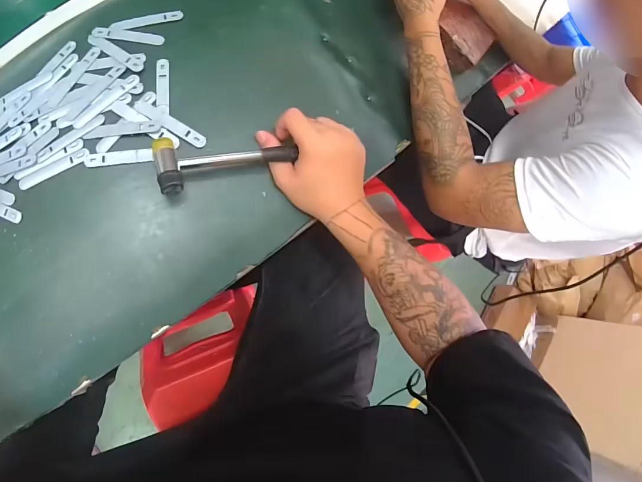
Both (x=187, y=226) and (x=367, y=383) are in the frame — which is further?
(x=367, y=383)

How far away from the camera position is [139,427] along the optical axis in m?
0.91

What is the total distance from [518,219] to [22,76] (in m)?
0.64

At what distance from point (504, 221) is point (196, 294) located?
1.265 ft

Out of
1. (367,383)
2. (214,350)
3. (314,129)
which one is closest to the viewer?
(314,129)

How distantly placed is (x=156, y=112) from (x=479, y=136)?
2.015ft

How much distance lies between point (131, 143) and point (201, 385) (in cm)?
41.2

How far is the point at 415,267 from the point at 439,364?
109mm

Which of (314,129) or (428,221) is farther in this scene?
(428,221)

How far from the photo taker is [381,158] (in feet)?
1.53

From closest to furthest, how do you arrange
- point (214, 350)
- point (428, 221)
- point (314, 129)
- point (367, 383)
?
point (314, 129) < point (367, 383) < point (214, 350) < point (428, 221)

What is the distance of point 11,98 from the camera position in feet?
0.94

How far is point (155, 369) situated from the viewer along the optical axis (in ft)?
2.05

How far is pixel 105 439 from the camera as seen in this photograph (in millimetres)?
923

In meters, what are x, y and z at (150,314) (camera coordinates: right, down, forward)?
(-0.184, 0.082, 0.355)

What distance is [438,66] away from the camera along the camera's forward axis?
0.42m

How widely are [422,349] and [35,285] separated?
1.484ft

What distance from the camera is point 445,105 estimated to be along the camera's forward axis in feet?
1.42

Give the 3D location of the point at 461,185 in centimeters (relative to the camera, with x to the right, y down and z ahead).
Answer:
(18.8, -7.1, 44.4)

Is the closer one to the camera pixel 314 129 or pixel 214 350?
pixel 314 129

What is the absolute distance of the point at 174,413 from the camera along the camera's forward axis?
0.54 meters

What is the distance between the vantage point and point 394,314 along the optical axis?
1.338ft

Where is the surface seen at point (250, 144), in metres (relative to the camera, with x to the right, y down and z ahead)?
(-0.080, -0.114, 0.409)
